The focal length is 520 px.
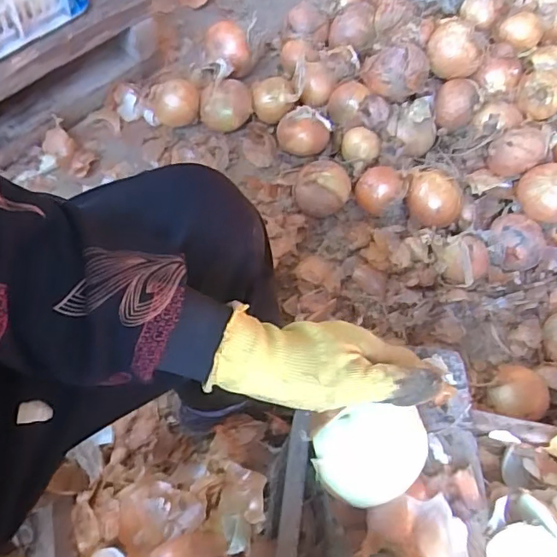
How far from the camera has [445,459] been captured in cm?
40.9

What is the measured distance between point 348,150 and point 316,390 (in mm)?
619

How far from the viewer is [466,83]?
2.747 ft

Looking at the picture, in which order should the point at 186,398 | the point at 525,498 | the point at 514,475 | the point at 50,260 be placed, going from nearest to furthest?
the point at 50,260
the point at 525,498
the point at 514,475
the point at 186,398

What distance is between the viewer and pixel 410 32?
0.849 m

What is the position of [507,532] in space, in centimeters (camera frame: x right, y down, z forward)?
(16.7, 18.6, 38.3)

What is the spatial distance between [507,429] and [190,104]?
663mm

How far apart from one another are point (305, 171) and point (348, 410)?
0.525 metres

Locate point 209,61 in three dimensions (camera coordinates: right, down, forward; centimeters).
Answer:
(-11.9, -37.7, 90.6)

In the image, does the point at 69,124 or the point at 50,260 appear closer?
the point at 50,260

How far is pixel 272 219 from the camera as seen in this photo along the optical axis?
2.674 ft

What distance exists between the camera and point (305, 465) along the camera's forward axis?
415 millimetres

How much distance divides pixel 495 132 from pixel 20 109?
735 millimetres

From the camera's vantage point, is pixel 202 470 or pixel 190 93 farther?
pixel 190 93

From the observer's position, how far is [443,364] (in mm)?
445

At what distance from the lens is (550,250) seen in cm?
78.8

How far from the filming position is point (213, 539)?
1.921 ft

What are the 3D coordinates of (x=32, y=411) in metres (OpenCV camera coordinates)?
(-0.147, 0.079, 0.312)

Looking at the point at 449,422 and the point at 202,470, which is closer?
the point at 449,422

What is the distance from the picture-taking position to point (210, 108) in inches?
33.95

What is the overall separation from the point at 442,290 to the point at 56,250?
611 millimetres

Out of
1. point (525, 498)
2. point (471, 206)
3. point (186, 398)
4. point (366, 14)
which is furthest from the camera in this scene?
point (366, 14)

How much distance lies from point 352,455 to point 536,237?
1.871 feet
